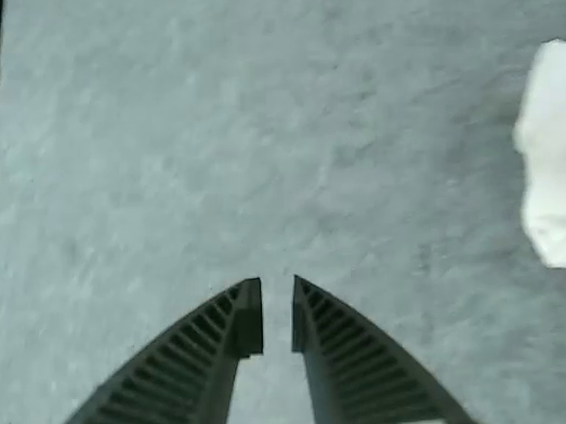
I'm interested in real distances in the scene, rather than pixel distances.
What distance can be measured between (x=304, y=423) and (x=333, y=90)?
0.22 m

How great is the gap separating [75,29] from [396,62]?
274 mm

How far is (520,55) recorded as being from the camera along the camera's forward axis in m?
0.28

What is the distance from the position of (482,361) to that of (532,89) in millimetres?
158

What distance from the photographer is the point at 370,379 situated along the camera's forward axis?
93 mm

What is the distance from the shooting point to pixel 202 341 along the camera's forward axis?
0.350 ft

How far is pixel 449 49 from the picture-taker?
300 millimetres

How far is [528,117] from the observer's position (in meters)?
0.28

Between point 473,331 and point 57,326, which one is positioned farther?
point 57,326

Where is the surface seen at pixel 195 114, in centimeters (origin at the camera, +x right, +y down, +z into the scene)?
(-6.5, -7.3, 36.3)

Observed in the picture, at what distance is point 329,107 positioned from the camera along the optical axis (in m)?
0.33

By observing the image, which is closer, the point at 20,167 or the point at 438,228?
the point at 438,228

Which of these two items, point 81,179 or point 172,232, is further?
point 81,179

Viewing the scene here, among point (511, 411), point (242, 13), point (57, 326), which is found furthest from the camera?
point (57, 326)

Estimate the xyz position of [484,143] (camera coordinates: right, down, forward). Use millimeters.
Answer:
(118, -40, 287)

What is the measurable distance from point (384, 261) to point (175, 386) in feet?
0.74

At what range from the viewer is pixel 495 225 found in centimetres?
28.1

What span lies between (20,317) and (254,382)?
0.704 ft

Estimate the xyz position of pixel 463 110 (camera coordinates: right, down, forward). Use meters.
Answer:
(0.108, -0.061, 0.293)

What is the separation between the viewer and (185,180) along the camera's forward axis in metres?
0.36

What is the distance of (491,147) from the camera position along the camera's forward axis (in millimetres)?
285

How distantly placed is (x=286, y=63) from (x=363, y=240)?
0.14 meters

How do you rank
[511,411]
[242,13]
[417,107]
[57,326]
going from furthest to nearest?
[57,326]
[242,13]
[417,107]
[511,411]
